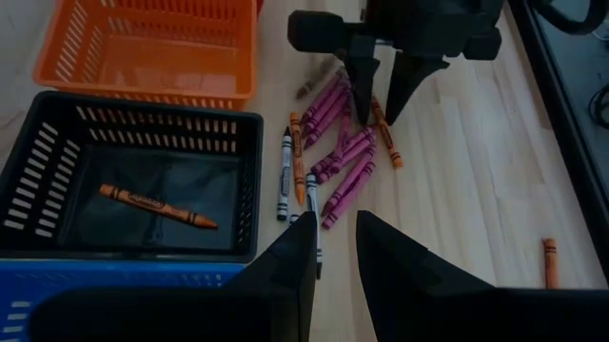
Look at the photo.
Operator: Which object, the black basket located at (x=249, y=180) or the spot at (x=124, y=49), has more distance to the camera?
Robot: spot at (x=124, y=49)
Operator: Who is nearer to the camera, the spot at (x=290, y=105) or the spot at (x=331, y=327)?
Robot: spot at (x=331, y=327)
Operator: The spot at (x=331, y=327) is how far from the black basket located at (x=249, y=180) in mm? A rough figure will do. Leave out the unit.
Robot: 130
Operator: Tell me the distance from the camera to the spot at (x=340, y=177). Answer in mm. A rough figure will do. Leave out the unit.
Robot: 291
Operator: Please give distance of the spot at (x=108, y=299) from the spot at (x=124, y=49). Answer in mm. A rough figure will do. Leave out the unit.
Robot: 328
